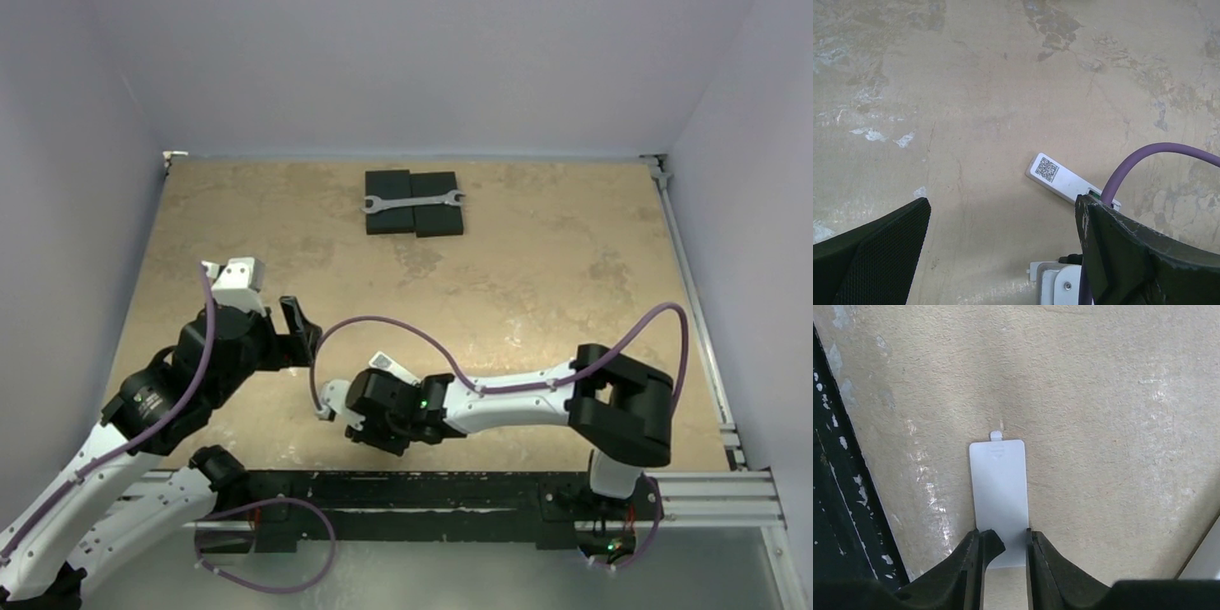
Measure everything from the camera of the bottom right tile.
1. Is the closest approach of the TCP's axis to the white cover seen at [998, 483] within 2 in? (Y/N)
Y
